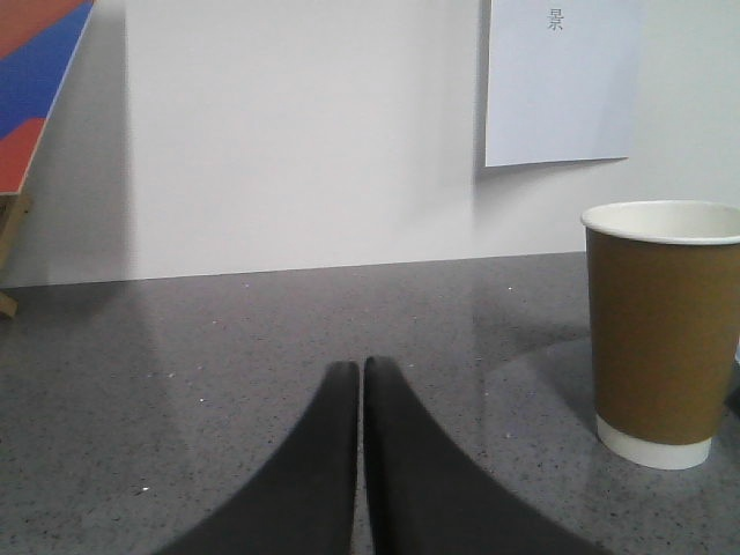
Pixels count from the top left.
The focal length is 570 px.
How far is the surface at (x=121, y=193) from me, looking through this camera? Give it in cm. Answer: 66.9 cm
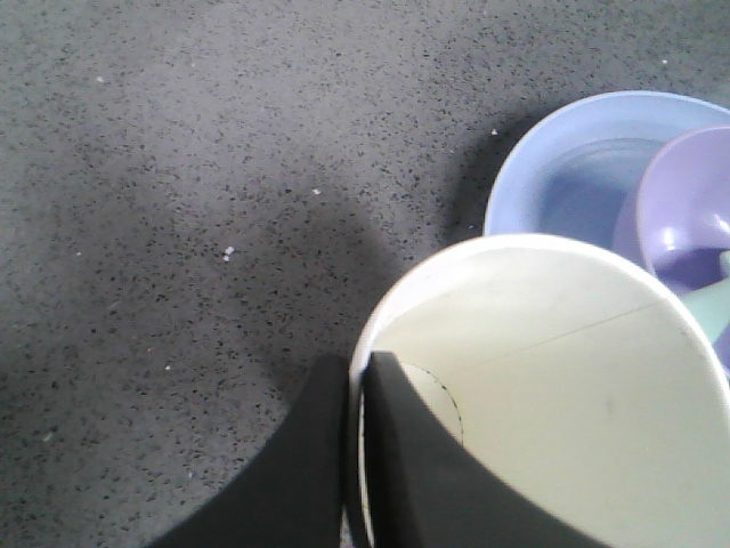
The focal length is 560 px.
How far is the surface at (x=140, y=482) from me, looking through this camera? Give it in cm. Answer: 21.9 cm
